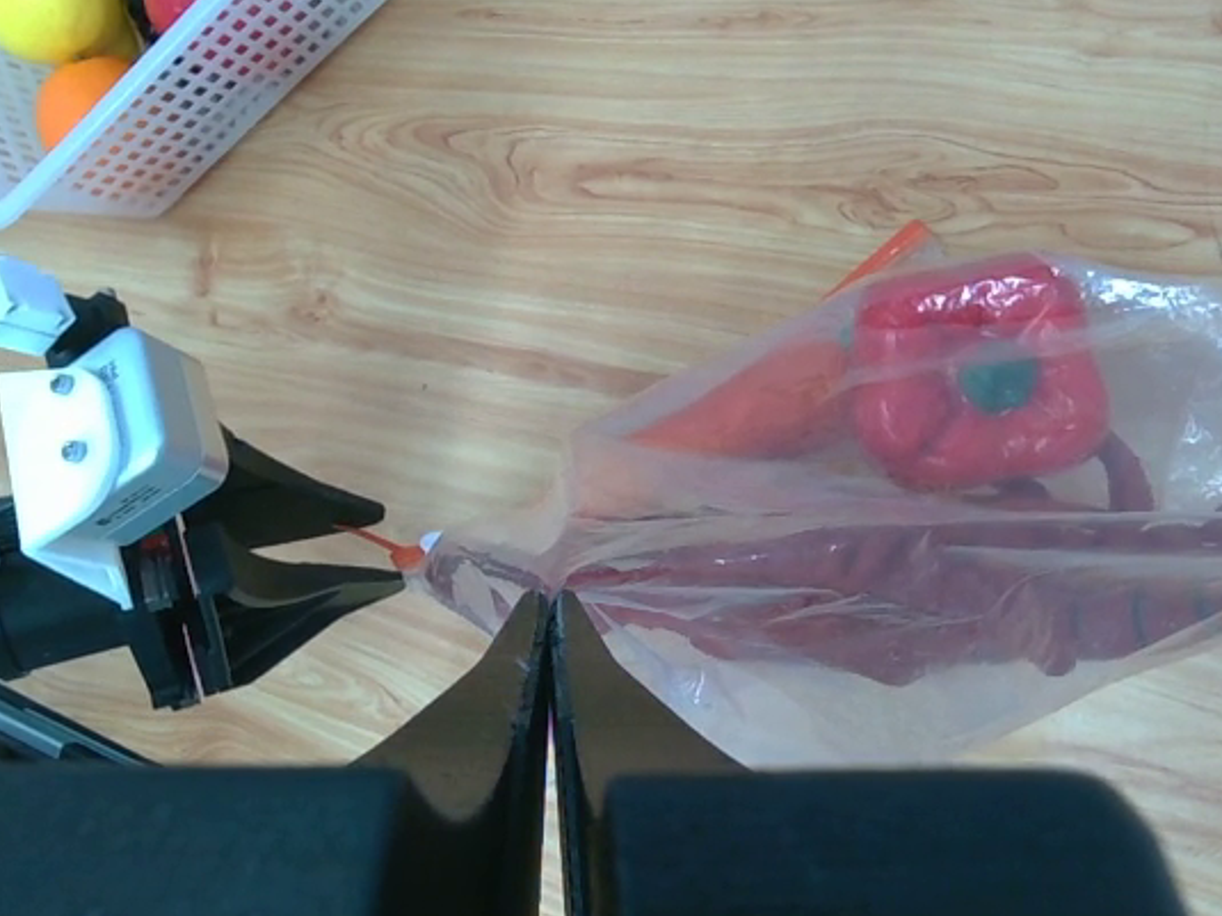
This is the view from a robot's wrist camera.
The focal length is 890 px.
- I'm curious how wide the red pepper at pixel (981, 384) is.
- 8.3 centimeters
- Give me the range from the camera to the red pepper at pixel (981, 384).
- 32.2 centimeters
